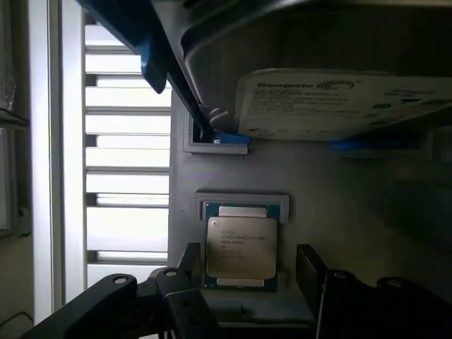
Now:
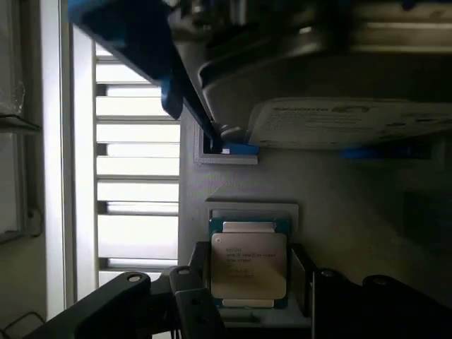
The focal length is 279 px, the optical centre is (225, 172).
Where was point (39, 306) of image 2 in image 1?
[28, 306]
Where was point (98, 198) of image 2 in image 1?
[87, 190]
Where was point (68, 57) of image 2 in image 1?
[57, 47]
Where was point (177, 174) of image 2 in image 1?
[167, 165]
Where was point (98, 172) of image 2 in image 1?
[87, 164]
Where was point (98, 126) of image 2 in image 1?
[87, 116]
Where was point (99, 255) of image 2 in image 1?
[88, 248]
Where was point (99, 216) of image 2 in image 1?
[88, 208]
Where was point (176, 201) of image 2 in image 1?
[167, 193]
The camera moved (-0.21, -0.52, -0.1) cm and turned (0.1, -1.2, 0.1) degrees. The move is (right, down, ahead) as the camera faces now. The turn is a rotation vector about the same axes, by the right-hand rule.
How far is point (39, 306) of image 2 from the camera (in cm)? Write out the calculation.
Same point in image 1: (28, 306)
Lens distortion: small
With the camera's turn undone = (28, 306) rotated by (-0.1, 1.2, -0.1) degrees = (37, 305)
Shift in x = 37 - 39 = -2 px, too small to triangulate
Depth by eye ~ 106.6 cm
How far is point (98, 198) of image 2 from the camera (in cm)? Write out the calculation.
Same point in image 1: (87, 190)
Lens distortion: small
With the camera's turn undone = (87, 190) rotated by (-0.1, 1.2, -0.1) degrees = (94, 191)
Shift in y = 191 - 198 = -7 px, too small to triangulate
Depth by eye ~ 19.2 cm
